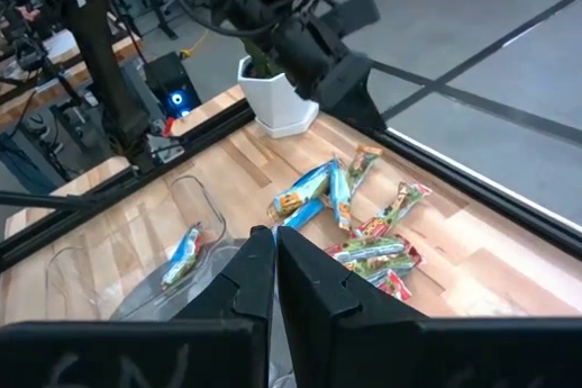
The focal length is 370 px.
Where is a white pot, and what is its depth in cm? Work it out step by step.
Pixel: (287, 114)
Edge pixels: (238, 69), (305, 131)
Apparent size = sqrt((305 - 238)**2 + (131 - 69)**2) = 91 px
Actual size ~ 17.4 cm
Depth = focal length * actual size / apparent size = 370 * 17.4 / 91 = 70.7 cm
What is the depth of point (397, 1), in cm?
293.4
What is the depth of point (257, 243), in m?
0.09
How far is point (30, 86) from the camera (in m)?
1.55
